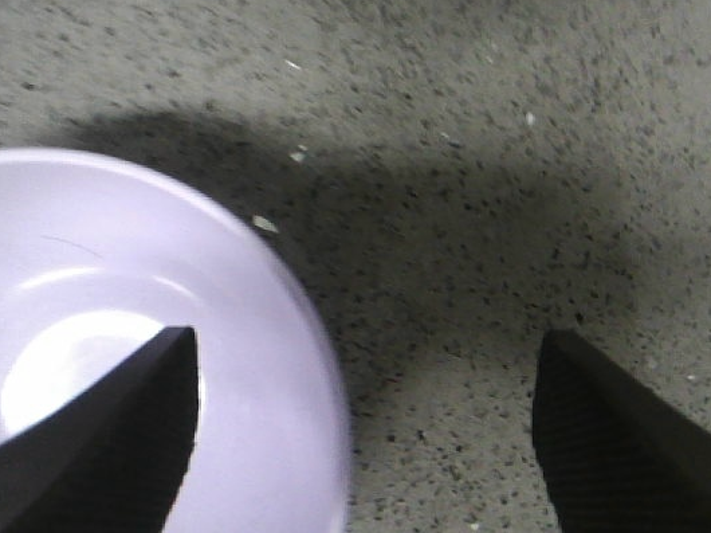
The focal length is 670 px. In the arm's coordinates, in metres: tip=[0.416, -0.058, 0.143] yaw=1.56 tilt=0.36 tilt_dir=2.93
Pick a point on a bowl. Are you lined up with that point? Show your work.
Bowl: pixel (79, 253)
Going straight down, the gripper lands at: (347, 306)
Offset right in the image ≈ -0.073 m
Offset up in the image ≈ 0.016 m
Image right, in the arm's axes = (cos(yaw), sin(yaw)) = (cos(1.56), sin(1.56)) = (0.011, 1.000)
Image up, in the arm's axes = (-sin(yaw), cos(yaw)) = (-1.000, 0.011)
Move = offset right * image right + offset up * image up = -0.073 * (0.011, 1.000) + 0.016 * (-1.000, 0.011) = (-0.017, -0.073) m
New position = tip + move = (0.416, -0.058) + (-0.017, -0.073) = (0.399, -0.131) m
Length of the move = sqrt((-0.017)^2 + (-0.073)^2) = 0.075 m
Lined up (within 0.02 m)? 0.075 >= 0.02, so no
